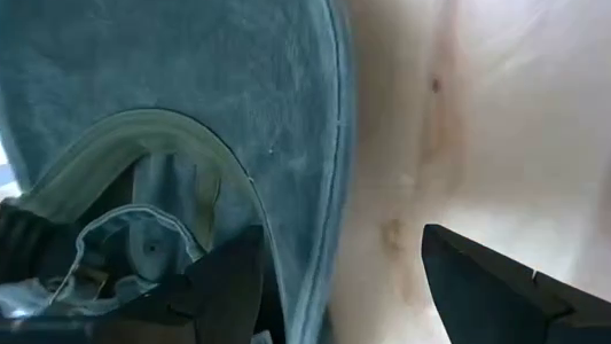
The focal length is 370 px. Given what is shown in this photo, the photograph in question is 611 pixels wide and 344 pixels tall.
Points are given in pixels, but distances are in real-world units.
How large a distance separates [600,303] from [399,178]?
0.078m

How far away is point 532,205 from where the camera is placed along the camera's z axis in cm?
11.4

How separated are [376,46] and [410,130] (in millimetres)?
30

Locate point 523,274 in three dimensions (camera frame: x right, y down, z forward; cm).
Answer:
(4.3, 2.0, 7.2)

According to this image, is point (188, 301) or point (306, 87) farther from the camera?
point (306, 87)

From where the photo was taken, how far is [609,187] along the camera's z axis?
10.0 centimetres

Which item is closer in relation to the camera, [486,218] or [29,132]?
[486,218]

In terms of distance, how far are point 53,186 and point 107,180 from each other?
0.019 m

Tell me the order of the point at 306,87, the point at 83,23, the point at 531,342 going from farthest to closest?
the point at 83,23 → the point at 306,87 → the point at 531,342

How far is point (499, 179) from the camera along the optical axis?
0.381ft

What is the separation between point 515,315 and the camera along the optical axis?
0.214ft

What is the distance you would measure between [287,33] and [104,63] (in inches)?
3.14

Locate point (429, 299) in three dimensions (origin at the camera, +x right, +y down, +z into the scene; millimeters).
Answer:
(51, 52, 152)

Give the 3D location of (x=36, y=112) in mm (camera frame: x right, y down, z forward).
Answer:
(-112, -25, 154)

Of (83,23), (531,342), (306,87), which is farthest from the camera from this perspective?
(83,23)

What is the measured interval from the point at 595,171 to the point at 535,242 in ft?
0.096

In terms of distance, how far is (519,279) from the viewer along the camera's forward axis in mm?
70

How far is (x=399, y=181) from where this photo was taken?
13.6 centimetres

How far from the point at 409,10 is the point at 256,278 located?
88 mm

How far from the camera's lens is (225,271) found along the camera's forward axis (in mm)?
75

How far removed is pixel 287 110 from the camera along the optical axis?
121mm

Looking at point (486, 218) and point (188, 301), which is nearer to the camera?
point (188, 301)

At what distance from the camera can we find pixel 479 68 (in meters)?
0.106
